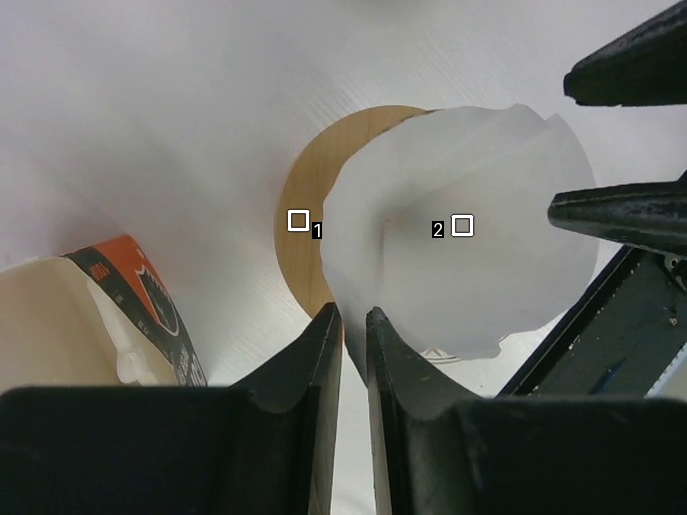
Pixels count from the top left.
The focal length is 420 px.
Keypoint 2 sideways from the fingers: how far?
Maybe 4.4 centimeters to the right.
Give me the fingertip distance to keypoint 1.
6.0 centimeters from the fingertips.
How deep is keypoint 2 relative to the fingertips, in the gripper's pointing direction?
It's 3.6 centimeters.
